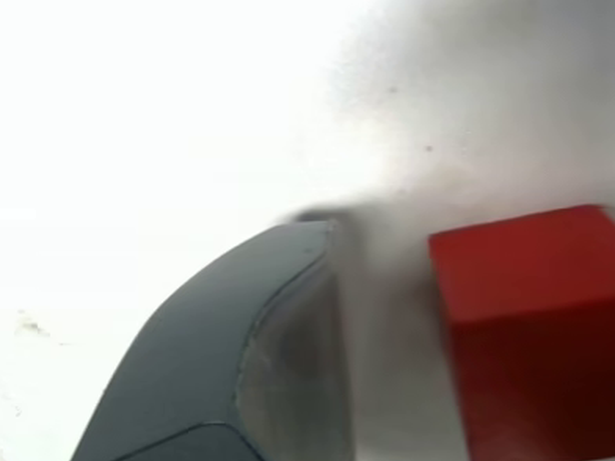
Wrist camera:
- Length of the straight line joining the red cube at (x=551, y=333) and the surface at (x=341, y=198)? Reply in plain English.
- 5.7 cm or so.
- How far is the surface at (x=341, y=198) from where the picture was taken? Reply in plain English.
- The camera is 14.4 cm from the surface at (x=341, y=198).
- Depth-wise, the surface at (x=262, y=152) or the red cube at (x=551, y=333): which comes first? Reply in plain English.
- It's the red cube at (x=551, y=333).
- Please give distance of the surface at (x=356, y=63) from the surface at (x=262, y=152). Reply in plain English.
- Around 2.8 cm, point to point.
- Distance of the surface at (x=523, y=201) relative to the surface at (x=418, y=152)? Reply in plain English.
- I'd say 2.8 cm.
